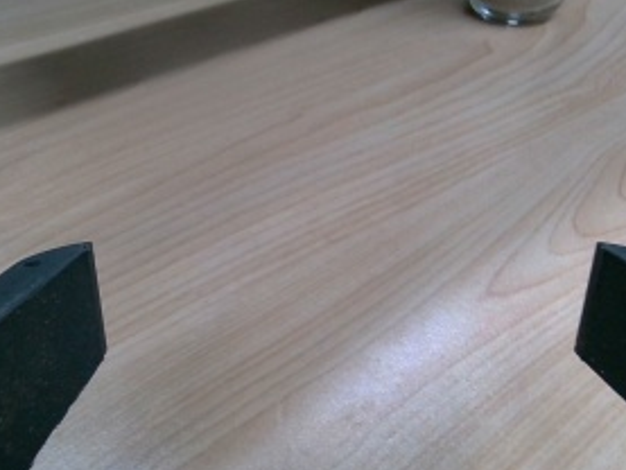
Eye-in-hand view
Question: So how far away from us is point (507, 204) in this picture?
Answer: Approximately 24.4 centimetres.

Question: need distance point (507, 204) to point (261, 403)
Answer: Best guess: 15.4 centimetres.

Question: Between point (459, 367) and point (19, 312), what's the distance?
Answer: Around 15.0 centimetres.

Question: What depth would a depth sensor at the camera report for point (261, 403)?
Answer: That's 16.7 centimetres.

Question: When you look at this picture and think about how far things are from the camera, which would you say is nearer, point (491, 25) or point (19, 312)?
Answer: It's point (19, 312).

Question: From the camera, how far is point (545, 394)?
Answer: Roughly 17.0 centimetres.

